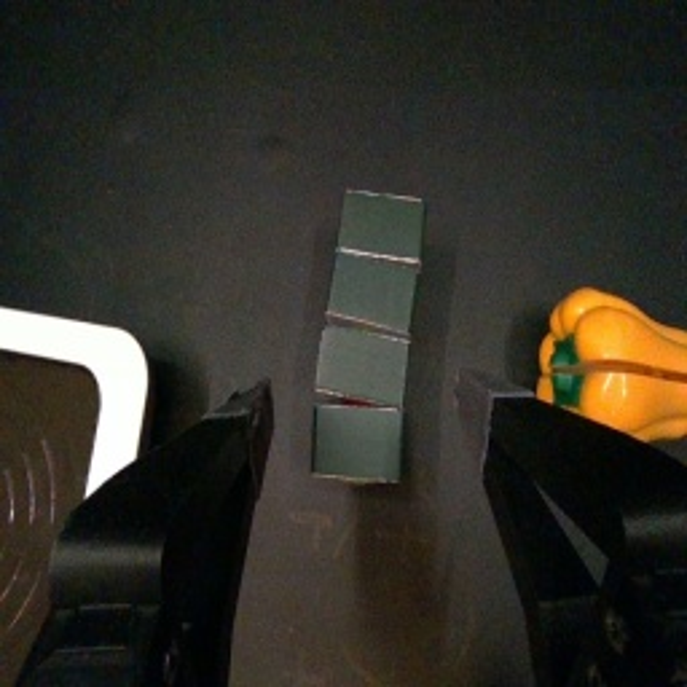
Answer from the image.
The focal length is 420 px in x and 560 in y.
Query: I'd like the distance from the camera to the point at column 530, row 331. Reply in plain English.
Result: The range from the camera to the point at column 530, row 331 is 19.9 cm.
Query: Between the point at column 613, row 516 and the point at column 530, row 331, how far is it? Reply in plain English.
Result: A straight line from the point at column 530, row 331 to the point at column 613, row 516 would be 13.5 cm long.
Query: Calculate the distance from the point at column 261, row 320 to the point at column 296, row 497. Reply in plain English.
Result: A string stretched from the point at column 261, row 320 to the point at column 296, row 497 would measure 6.7 cm.
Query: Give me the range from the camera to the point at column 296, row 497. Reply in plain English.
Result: The point at column 296, row 497 lies at roughly 19.8 cm from the camera.
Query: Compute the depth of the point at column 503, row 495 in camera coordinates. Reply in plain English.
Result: From the look of it, the point at column 503, row 495 is 11.7 cm from the camera.
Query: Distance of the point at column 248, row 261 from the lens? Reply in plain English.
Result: The point at column 248, row 261 has a depth from the camera of 21.5 cm.
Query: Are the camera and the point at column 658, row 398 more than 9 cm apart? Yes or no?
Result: yes
